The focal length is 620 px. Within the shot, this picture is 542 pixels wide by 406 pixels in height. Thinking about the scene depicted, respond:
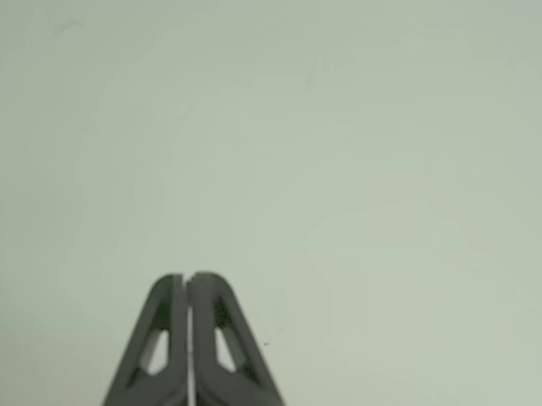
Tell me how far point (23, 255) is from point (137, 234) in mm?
143

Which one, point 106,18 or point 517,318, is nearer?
point 106,18

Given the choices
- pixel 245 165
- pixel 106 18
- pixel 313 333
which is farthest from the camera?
pixel 313 333

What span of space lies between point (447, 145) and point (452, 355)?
30.8 cm

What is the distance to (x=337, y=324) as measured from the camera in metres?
0.799

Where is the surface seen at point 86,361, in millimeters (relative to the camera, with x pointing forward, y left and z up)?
(793, 249, -215)

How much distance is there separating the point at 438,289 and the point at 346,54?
323mm

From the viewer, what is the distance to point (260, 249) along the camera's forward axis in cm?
73.0

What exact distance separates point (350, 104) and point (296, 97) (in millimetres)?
56

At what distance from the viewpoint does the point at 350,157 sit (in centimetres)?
68.1

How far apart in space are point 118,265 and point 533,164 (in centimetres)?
47.4

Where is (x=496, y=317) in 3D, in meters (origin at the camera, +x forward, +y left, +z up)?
(0.812, -0.280, -0.146)

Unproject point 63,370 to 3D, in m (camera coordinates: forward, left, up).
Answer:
(0.797, 0.282, -0.229)

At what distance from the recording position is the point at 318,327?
2.612 feet

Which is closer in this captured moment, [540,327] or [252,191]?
[252,191]

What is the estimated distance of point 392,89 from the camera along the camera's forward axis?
64.9cm

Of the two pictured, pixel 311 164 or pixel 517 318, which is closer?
pixel 311 164

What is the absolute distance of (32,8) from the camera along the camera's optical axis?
56.5cm

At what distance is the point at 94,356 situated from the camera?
78.9cm

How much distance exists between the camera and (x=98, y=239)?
0.699 m

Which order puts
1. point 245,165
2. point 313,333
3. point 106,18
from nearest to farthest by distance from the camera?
point 106,18
point 245,165
point 313,333

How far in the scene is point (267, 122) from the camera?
651mm

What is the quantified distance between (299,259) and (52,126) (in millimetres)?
323
